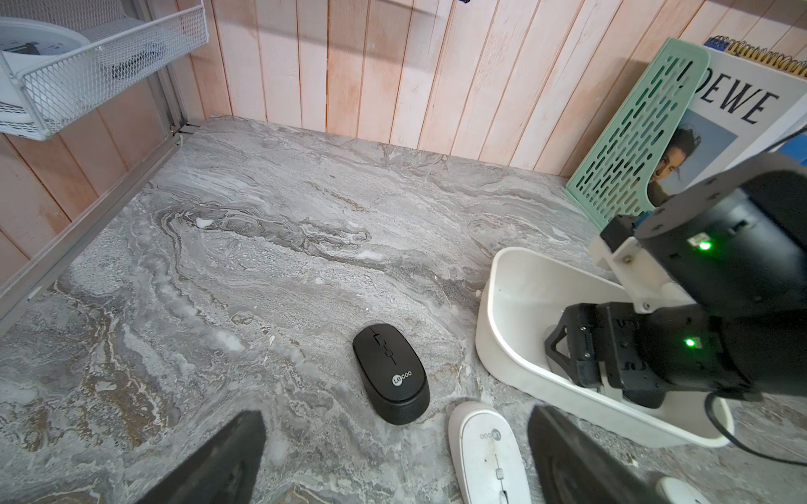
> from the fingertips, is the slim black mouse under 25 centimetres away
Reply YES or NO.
YES
